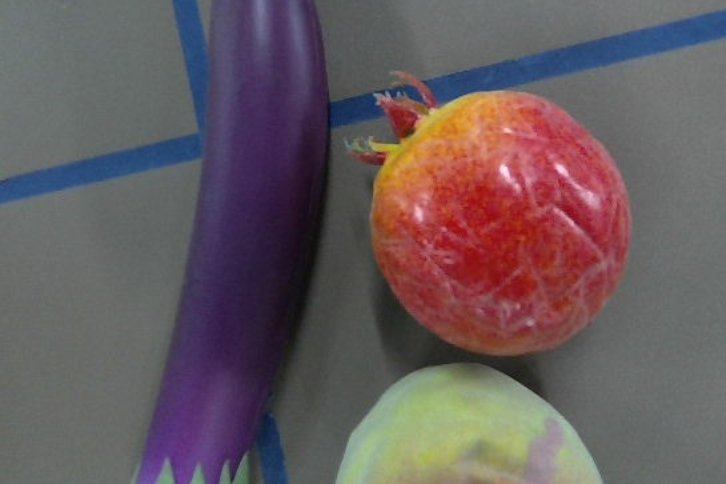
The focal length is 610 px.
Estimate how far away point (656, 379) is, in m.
0.220
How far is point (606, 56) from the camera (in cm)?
22.5
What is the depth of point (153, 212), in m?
0.244
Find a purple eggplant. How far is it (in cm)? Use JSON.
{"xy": [268, 91], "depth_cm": 20.4}
